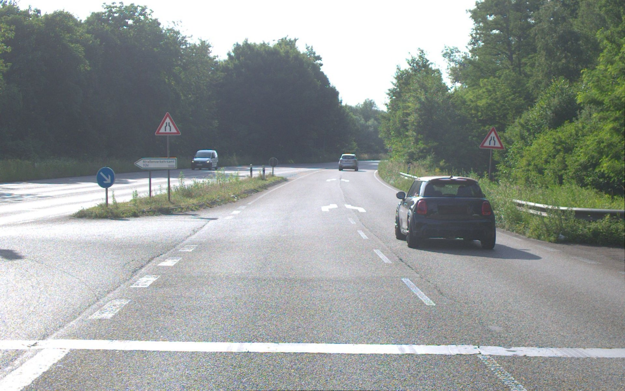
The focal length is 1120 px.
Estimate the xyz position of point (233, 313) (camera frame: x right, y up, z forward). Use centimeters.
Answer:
(-82, -128, 1182)

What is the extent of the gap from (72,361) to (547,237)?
18.5 meters

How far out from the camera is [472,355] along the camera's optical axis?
9.37 m

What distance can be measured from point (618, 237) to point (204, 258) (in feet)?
32.9

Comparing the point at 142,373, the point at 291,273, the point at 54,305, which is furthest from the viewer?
the point at 291,273

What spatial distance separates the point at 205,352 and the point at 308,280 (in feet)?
20.1

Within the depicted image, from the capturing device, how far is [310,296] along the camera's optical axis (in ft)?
44.2

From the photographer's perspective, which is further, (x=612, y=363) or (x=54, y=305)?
(x=54, y=305)

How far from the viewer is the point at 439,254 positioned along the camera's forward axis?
20.6 meters

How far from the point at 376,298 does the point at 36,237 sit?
1113cm

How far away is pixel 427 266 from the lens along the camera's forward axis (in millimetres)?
18210

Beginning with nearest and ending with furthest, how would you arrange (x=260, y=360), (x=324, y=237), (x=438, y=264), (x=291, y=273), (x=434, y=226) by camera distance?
(x=260, y=360) < (x=291, y=273) < (x=438, y=264) < (x=434, y=226) < (x=324, y=237)

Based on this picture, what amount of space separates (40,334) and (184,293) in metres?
3.63

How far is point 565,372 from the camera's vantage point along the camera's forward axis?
8.65 metres

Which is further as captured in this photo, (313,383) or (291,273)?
(291,273)

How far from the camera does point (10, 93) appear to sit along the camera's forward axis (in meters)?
70.4

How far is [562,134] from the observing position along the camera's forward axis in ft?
192

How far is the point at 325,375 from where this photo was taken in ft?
27.6

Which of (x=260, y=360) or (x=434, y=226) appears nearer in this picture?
(x=260, y=360)

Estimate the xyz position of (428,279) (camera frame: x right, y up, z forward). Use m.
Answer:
(1.69, -1.25, 15.94)

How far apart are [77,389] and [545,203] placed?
21.7m

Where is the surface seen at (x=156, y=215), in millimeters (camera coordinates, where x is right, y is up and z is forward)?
(-4460, -685, 32222)

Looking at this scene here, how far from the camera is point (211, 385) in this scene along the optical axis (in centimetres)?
787
